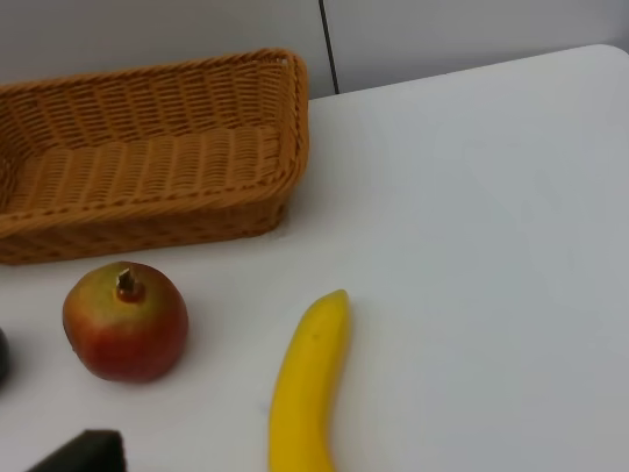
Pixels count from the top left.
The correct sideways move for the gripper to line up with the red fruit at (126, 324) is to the left.
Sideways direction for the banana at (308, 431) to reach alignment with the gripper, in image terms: right.
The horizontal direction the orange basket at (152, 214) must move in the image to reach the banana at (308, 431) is right.
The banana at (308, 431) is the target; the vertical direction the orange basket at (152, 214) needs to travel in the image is down.
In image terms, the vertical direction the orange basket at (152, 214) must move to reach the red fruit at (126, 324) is down.
